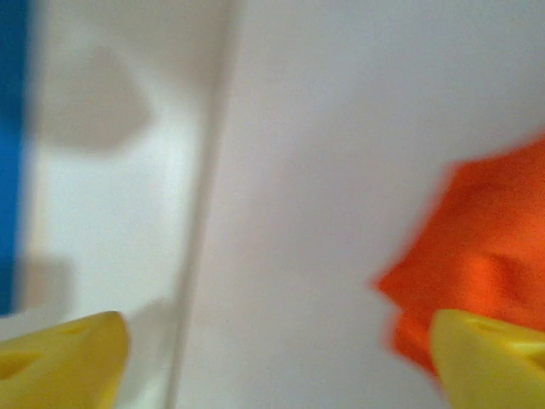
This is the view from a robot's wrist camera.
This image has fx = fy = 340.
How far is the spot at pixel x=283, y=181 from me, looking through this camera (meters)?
0.218
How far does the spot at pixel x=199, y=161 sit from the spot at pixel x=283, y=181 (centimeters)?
12.1
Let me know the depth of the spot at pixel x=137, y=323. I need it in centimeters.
31.5
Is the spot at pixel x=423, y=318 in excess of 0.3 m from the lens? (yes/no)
No.
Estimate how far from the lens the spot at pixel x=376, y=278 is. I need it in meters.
0.167
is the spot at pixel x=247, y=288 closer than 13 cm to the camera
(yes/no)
No.
